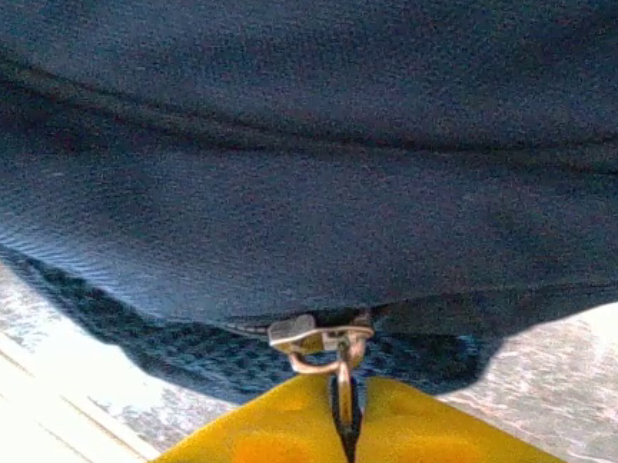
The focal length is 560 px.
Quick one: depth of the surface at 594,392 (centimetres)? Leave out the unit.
14.5
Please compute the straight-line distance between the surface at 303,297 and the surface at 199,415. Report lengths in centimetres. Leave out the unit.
16.4
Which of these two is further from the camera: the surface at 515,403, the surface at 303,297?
surface at 515,403
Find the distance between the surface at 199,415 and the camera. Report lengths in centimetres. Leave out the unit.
22.7
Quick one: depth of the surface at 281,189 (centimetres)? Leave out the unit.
8.0
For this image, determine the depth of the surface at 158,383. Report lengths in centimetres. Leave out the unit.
23.1
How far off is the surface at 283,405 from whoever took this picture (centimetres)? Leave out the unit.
8.2
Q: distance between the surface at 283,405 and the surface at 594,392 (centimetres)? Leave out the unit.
10.4
